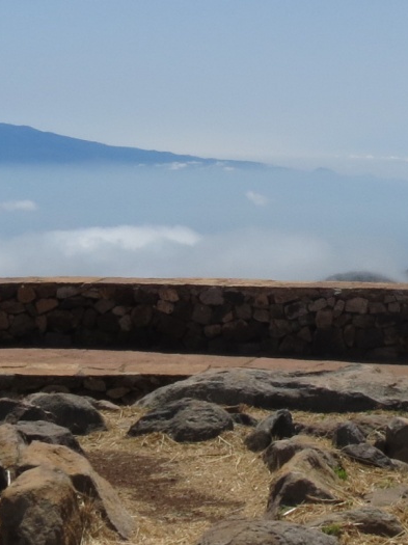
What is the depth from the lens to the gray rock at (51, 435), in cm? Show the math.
Opposite edges: (11, 425), (78, 440)
Actual size parallel to the image plane ~ 30.8 cm
Size in the image = sqrt((78 - 11)**2 + (440 - 425)**2) = 69 px
Focal length ~ 1620 px
Distance from the camera = focal length * actual size / size in the image = 1620 * 30.8 / 69 = 723.1 cm
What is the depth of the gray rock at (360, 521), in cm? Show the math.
Opposite edges: (307, 523), (403, 528)
Actual size parallel to the image plane ~ 33.3 cm
Size in the image = sqrt((403 - 307)**2 + (528 - 523)**2) = 96 px
Distance from the camera = focal length * actual size / size in the image = 1620 * 33.3 / 96 = 561.9 cm
